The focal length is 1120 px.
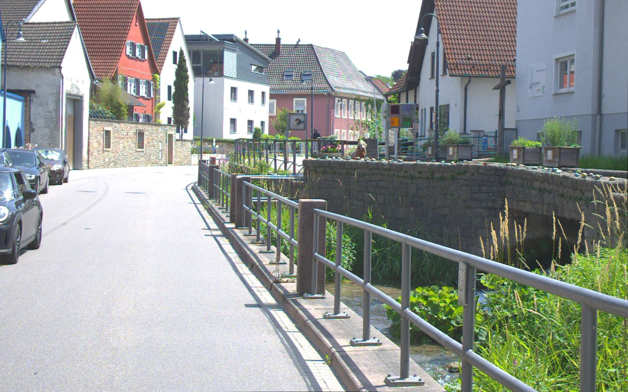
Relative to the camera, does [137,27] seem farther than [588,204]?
Yes

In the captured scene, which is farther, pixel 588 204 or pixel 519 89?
pixel 519 89

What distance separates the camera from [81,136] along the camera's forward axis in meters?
62.9

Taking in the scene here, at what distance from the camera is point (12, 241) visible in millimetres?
16526

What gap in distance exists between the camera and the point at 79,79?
2388 inches

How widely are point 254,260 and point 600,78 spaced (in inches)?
806

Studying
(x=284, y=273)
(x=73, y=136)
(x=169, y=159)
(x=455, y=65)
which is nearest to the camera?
(x=284, y=273)

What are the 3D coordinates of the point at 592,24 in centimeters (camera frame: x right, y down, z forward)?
(913, -543, 3649)

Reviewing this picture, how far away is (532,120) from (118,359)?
1386 inches

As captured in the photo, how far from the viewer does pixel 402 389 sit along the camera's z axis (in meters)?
7.54

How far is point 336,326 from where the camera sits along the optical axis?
10.5m

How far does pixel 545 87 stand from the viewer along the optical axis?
41056mm

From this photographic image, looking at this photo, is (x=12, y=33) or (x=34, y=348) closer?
(x=34, y=348)

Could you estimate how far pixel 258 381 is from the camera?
832 centimetres

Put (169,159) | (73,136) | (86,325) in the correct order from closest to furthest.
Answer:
1. (86,325)
2. (73,136)
3. (169,159)

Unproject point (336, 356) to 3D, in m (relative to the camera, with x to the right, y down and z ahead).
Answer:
(0.20, 1.35, 9.27)

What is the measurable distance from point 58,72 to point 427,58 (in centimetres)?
1937

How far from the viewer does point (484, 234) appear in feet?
64.3

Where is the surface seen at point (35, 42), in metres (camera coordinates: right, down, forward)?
(-14.89, -8.00, 60.37)

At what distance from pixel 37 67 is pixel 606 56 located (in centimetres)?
3359

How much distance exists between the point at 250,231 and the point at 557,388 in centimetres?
1665

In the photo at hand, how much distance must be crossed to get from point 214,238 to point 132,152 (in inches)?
1949

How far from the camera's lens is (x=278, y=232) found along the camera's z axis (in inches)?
788
